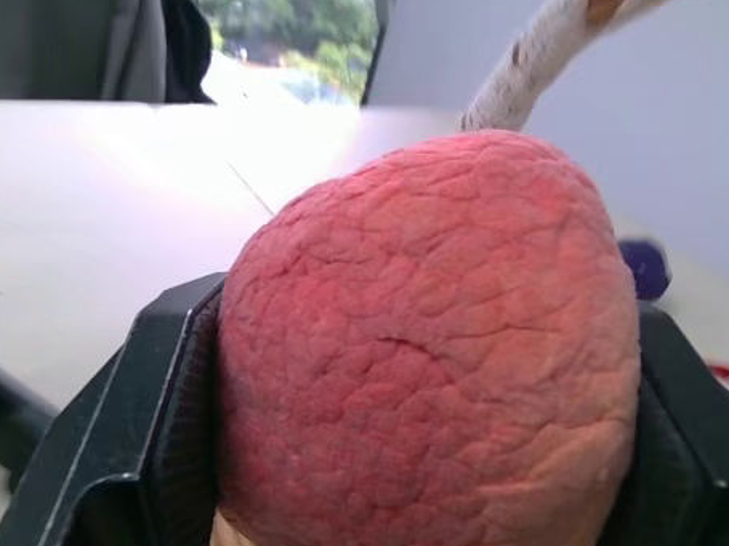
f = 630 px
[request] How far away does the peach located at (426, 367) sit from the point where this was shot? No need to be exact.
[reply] The depth is 65 millimeters.
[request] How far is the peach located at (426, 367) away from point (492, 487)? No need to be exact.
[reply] Around 13 millimeters, point to point.
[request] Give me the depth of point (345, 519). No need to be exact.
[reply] I'd say 67 millimeters.
